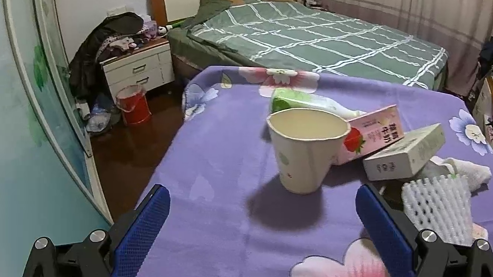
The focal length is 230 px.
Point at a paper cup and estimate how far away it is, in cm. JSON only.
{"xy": [302, 154], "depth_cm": 21.9}
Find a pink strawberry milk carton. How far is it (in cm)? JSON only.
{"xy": [375, 130], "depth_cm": 27.4}
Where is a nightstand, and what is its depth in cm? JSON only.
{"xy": [146, 66], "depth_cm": 163.0}
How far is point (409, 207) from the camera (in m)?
0.172
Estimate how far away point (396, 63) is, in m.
1.087
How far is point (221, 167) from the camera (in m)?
0.291
